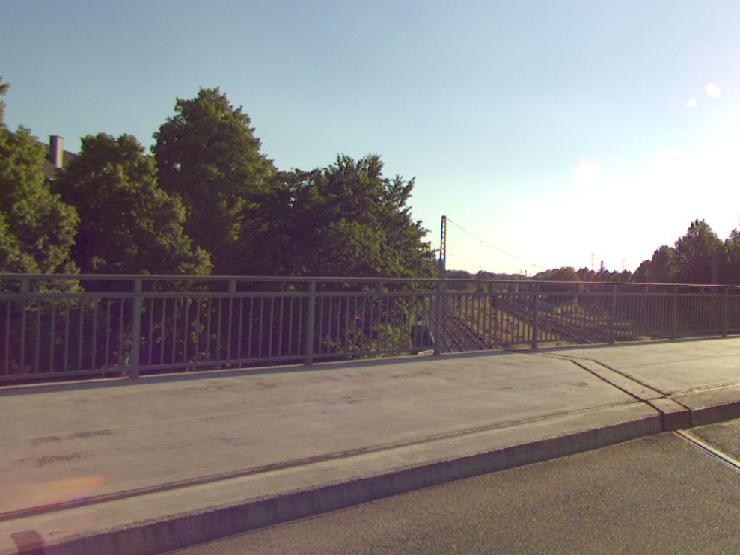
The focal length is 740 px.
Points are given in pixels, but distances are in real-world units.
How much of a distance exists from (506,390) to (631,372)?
2644 mm

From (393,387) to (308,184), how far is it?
28.6 meters

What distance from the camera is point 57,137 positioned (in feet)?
170

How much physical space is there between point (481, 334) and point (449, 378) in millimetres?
3318

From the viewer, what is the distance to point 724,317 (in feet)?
57.4

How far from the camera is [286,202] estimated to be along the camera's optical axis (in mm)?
34170

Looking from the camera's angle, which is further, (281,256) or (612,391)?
(281,256)

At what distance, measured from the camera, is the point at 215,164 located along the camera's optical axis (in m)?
47.3

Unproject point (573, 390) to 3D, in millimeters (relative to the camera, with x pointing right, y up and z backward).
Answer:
(2313, -1241, -8330)

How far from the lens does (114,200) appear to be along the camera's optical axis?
1436 inches

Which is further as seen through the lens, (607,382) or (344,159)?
(344,159)

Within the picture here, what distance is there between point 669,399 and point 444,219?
5685 centimetres

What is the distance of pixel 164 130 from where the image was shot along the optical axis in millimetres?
49298

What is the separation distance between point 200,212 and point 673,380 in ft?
128

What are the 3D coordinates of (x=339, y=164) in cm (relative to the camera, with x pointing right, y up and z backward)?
(-158, 573, -3922)

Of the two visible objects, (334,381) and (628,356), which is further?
(628,356)

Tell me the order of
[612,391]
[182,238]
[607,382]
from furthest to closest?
1. [182,238]
2. [607,382]
3. [612,391]

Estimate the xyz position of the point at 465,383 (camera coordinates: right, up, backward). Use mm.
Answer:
(1133, -1204, -8747)

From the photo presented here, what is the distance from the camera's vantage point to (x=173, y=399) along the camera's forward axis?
7.36 meters

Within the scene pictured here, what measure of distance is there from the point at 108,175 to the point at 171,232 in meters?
5.74

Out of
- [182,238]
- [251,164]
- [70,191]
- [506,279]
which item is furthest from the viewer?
[251,164]

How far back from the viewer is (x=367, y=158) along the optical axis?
38788 millimetres

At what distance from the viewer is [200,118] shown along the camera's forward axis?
4775 cm
